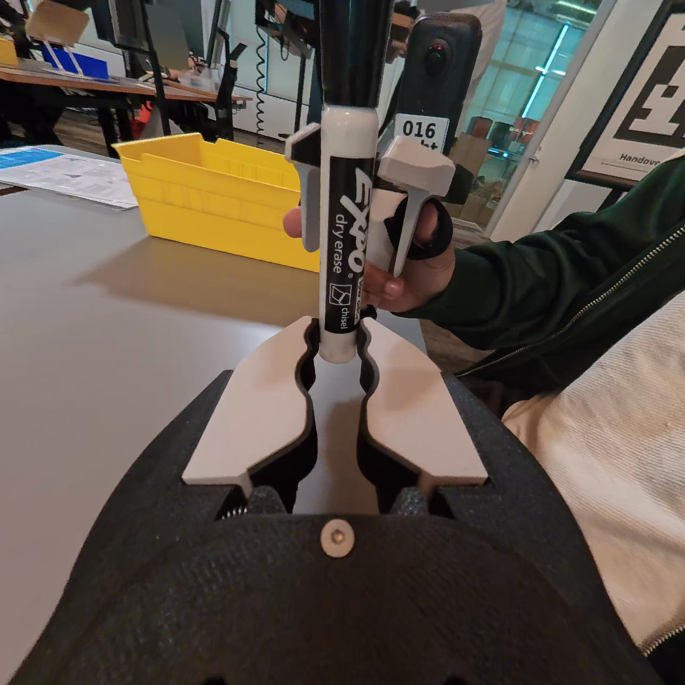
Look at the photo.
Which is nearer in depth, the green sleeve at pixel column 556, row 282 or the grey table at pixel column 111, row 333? grey table
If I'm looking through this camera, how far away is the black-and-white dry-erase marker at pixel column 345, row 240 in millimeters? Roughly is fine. 100
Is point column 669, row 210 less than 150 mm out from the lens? No.
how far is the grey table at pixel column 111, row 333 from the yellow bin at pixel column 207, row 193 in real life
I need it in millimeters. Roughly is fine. 196
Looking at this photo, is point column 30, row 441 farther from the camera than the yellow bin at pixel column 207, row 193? No.
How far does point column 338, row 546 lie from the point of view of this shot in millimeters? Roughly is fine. 54
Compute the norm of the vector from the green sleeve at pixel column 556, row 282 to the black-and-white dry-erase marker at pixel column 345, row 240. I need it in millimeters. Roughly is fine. 298
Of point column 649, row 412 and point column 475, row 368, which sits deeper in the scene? point column 475, row 368
